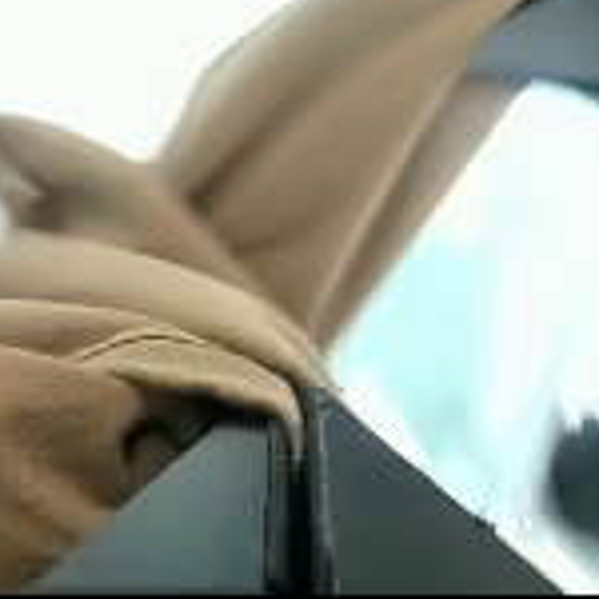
How far away does the point at (x=33, y=1) sit from the point where this was shot? Answer in meters. Use a full sentence.
The distance between the lens and the point at (x=33, y=1) is 0.532 metres.
Now find how far the point at (x=121, y=9) is from the point at (x=21, y=5). Answer in meters. Use a full sentence.
A string stretched from the point at (x=21, y=5) to the point at (x=121, y=9) would measure 0.063 metres.
Give me the range from the camera to the point at (x=21, y=5). Answer in meters. Use a full sentence.
In this image, the depth of the point at (x=21, y=5) is roughly 0.526 metres.
From this vantage point, how far off is the point at (x=121, y=9)? Answer in meters. Use a full sentence.
From the viewpoint of this photo, the point at (x=121, y=9) is 0.567 metres away.
